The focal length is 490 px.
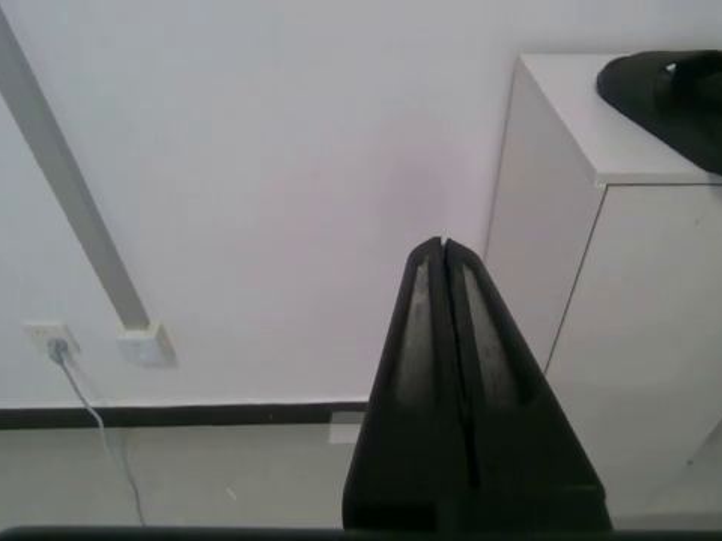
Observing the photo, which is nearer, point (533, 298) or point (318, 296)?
point (533, 298)

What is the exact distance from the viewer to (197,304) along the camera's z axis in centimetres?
88.3

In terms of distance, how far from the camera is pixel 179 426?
43.43 inches

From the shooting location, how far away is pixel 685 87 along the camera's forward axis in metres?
0.44

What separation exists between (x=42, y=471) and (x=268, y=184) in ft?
2.67

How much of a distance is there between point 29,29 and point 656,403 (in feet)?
2.93

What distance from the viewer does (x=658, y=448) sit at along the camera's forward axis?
0.68 metres

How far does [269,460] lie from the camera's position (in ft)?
3.46

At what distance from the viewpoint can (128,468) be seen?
41.36 inches

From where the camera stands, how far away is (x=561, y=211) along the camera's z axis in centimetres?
46.2

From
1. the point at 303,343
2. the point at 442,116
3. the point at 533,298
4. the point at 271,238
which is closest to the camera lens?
the point at 533,298

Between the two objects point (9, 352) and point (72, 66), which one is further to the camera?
point (9, 352)

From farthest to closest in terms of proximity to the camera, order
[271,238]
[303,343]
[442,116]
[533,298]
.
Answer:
1. [303,343]
2. [271,238]
3. [442,116]
4. [533,298]

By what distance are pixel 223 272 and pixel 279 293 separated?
9.9 centimetres

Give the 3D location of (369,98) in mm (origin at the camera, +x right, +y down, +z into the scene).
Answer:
(10, -228, 655)

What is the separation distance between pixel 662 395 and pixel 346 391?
63.3cm

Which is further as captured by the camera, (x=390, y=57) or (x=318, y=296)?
(x=318, y=296)

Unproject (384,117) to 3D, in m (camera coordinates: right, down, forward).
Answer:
(0.031, -0.207, 0.670)

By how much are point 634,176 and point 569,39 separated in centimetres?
32.6

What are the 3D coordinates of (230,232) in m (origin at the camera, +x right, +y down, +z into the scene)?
(-0.203, -0.059, 0.784)

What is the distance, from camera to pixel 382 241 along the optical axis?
795 mm

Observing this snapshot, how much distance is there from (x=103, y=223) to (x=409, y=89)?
1.645ft

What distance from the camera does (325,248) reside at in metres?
0.81
